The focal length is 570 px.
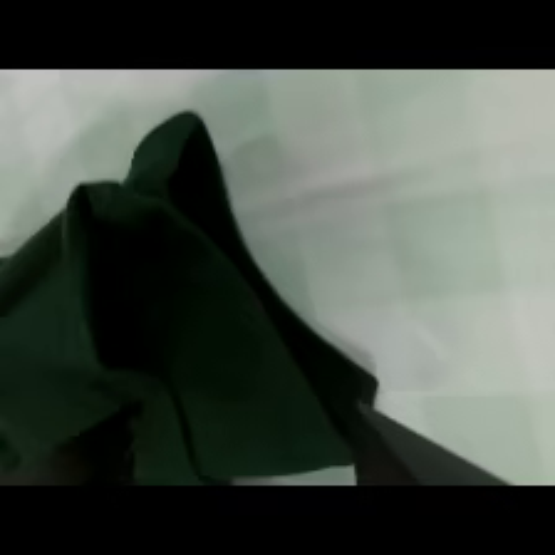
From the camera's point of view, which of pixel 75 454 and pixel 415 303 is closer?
pixel 75 454

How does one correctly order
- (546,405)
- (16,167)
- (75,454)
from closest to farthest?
1. (75,454)
2. (546,405)
3. (16,167)

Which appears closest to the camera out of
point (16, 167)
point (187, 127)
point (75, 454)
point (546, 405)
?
point (75, 454)

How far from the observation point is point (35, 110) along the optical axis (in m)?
0.319

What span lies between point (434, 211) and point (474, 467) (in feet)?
0.345

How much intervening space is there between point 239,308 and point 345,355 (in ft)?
0.173

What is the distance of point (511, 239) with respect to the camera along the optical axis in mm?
202

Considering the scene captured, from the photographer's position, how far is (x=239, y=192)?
0.258 m

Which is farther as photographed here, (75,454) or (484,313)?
(484,313)

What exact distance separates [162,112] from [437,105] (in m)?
0.129

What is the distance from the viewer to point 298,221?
245 millimetres

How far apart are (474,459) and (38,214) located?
26.1 centimetres

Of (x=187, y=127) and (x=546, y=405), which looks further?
(x=187, y=127)

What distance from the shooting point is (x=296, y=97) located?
0.238m

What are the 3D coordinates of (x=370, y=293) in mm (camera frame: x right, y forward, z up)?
(53, 231, 6)

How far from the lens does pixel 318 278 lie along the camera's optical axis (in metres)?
0.243

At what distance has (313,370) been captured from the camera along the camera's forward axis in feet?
0.806

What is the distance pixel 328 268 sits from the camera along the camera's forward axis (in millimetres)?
240

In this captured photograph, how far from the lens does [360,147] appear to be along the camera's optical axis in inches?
8.91

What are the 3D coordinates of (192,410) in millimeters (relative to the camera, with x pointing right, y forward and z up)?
(-23, 272, -48)

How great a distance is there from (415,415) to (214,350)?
9.4cm

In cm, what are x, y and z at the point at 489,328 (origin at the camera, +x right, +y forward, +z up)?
(9.1, 20.9, -0.7)

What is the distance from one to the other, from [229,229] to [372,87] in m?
0.084
